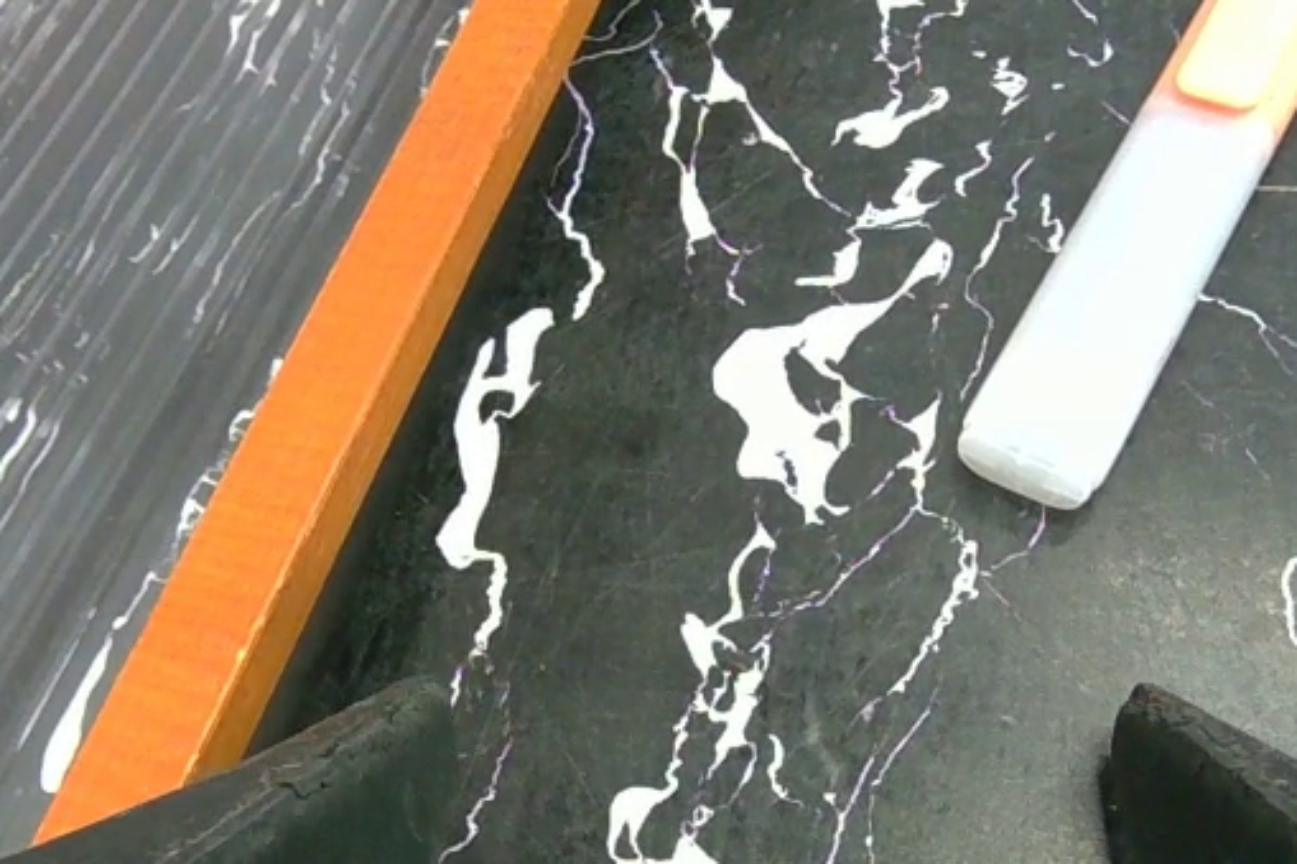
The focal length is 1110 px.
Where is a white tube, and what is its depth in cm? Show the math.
Pixel: (1153, 235)
Edge pixels: (1097, 183), (1224, 249)
Apparent size = √((1224 - 1097)² + (249 - 183)²) = 143 px
Actual size ≈ 2.3 cm
Distance = focal length × actual size / apparent size = 1110 × 2.3 / 143 = 17.9 cm
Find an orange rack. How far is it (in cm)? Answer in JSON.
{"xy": [340, 391], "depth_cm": 17.3}
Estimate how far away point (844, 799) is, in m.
0.16
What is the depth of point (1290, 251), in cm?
18.7
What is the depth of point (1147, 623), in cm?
16.4
